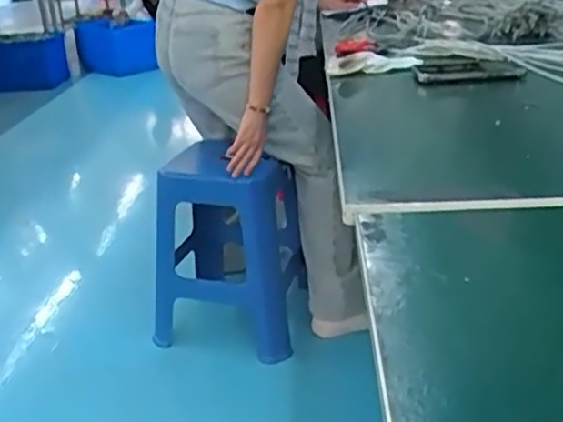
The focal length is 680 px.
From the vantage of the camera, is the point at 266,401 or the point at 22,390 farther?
the point at 22,390

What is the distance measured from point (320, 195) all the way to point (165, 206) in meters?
0.41

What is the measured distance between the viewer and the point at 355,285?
5.800ft

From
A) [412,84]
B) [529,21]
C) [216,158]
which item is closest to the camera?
[412,84]

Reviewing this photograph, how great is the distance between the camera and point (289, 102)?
1.70 metres

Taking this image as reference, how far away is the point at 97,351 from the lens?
6.473 feet

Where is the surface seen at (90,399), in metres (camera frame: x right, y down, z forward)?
(-0.554, 0.548, 1.960)

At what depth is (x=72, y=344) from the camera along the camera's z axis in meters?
1.99

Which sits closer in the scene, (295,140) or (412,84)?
(412,84)

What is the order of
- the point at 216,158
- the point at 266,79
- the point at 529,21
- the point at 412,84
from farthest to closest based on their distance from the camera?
the point at 216,158 > the point at 266,79 > the point at 529,21 > the point at 412,84

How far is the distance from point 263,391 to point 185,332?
0.878ft

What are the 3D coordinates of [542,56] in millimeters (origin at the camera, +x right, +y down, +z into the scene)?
(447, -264, 1186)

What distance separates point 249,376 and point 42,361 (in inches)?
26.58

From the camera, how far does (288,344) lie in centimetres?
182.4

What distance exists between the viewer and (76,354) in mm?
1993

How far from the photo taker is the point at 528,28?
149.0 cm

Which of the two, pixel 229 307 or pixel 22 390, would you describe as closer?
pixel 229 307

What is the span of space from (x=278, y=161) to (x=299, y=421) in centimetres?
66.7

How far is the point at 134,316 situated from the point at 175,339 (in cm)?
15.3

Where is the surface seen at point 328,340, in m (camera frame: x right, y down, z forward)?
(0.125, 0.343, 1.812)

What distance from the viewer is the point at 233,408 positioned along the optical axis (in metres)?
1.77

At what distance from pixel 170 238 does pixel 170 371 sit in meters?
0.38

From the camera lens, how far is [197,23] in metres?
1.70
